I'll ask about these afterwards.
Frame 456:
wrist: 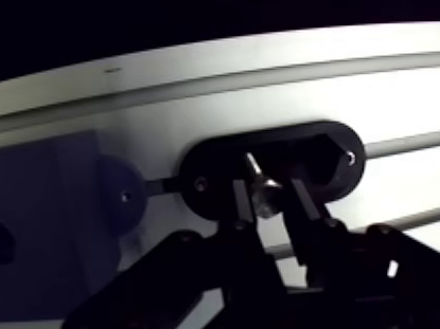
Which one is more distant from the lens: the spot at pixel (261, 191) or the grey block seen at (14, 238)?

spot at pixel (261, 191)

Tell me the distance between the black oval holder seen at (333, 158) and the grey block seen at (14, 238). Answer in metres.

0.16

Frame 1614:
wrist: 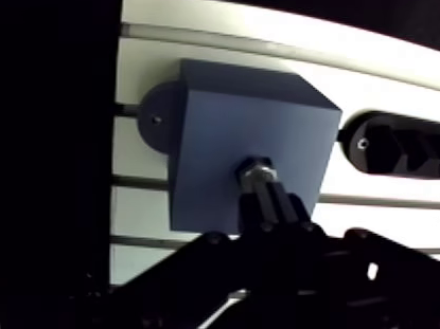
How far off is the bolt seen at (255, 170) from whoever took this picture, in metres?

0.19

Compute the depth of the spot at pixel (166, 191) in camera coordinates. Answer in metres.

0.28

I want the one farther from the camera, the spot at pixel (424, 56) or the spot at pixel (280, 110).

spot at pixel (424, 56)

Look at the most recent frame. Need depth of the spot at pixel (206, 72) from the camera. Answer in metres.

0.21

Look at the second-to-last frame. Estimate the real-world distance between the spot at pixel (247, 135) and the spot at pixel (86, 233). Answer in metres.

0.10

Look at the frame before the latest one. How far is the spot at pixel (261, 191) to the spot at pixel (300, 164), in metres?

0.05

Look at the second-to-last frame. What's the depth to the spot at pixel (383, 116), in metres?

0.23

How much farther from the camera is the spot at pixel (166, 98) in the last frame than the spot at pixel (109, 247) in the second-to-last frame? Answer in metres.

0.04

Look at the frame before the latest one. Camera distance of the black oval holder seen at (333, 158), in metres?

0.22

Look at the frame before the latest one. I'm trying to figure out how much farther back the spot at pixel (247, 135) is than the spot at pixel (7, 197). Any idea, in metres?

0.07

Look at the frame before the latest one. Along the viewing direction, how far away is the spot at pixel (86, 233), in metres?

0.16

